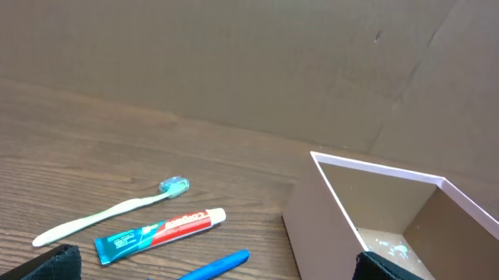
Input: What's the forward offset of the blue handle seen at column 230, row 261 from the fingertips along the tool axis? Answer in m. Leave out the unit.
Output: 0.148
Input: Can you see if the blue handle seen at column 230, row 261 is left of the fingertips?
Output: No.
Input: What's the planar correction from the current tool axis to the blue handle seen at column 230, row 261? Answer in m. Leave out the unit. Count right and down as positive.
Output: (0.014, 0.151)
